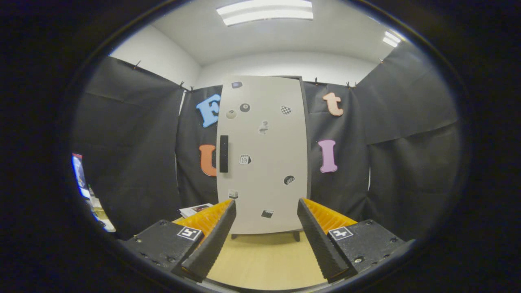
Trimming the picture strip by strip from its bottom, does the dark vertical handle at (224, 154) survive longer than the small flat booklet at (195, 209)?
Answer: yes
Suppose we store range-from-camera for the small flat booklet at (195, 209) and the dark vertical handle at (224, 154). Which gets the minimum of the two ranges, the small flat booklet at (195, 209) or the dark vertical handle at (224, 154)?
Answer: the dark vertical handle
Is it correct to say that the small flat booklet at (195, 209) sits farther from the camera than the dark vertical handle at (224, 154)?
Answer: yes
